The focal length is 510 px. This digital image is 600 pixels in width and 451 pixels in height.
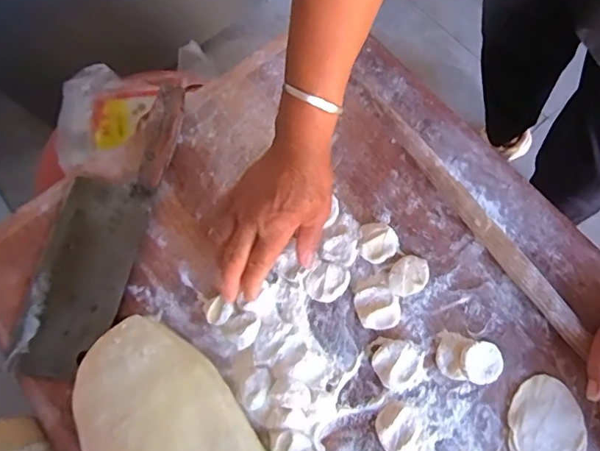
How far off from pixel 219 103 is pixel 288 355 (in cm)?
28.5

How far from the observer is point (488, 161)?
1.659 ft

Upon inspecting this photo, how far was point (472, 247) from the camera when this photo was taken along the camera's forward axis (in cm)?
48.6

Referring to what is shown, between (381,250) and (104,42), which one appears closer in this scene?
(381,250)

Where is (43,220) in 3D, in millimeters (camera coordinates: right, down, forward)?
(-250, -10, 588)

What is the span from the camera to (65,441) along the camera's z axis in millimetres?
526

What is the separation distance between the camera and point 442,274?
48.3 centimetres

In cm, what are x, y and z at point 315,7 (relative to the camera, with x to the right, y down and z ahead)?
(1.4, -17.2, 39.6)

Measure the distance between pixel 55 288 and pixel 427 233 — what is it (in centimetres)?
36.0

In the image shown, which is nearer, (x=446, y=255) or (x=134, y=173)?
(x=446, y=255)

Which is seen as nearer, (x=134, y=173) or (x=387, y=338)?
(x=387, y=338)

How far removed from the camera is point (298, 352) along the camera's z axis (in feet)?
1.602

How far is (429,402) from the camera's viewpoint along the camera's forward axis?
456 mm

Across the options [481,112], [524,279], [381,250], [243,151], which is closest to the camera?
[524,279]

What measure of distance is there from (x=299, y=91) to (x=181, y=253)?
0.215 metres

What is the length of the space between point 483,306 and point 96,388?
0.335 m

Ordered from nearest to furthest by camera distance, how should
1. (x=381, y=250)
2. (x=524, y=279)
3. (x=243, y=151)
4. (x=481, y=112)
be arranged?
(x=524, y=279)
(x=381, y=250)
(x=243, y=151)
(x=481, y=112)

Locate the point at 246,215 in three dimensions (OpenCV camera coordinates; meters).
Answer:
(-0.041, -0.011, 0.460)

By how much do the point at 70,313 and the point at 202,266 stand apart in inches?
4.78

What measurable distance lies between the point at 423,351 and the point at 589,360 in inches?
5.66

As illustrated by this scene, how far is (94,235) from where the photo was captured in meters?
0.566

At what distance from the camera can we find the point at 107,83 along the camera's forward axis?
730mm

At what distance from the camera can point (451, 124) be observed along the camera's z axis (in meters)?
0.530
